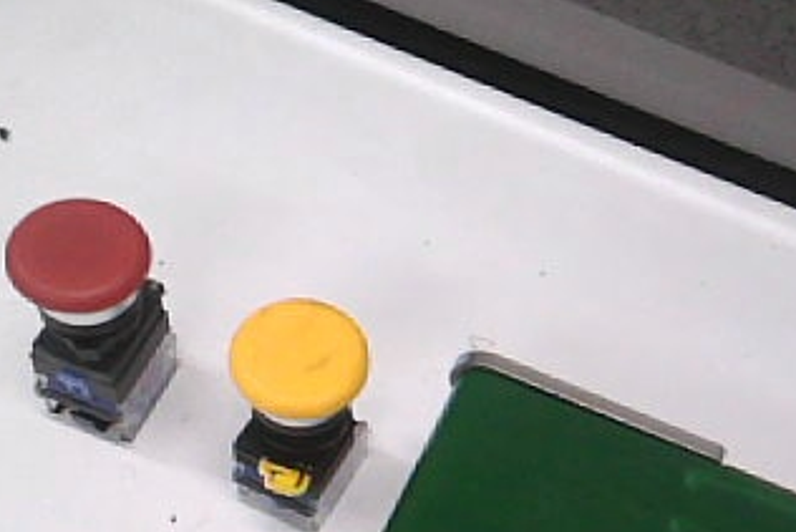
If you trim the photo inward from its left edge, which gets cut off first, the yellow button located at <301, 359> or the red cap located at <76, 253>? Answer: The red cap.
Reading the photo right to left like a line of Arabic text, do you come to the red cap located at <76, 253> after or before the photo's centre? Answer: After.
